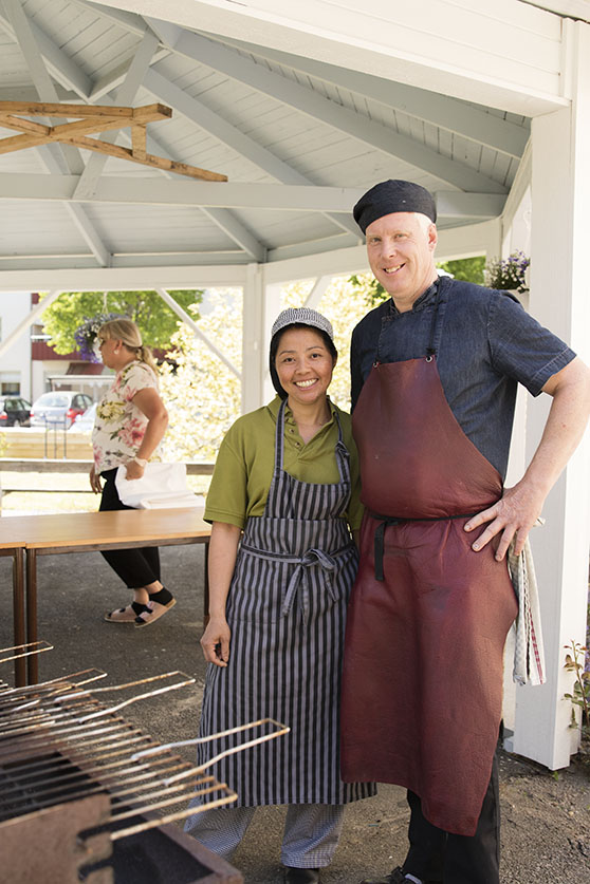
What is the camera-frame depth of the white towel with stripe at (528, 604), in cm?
217.2
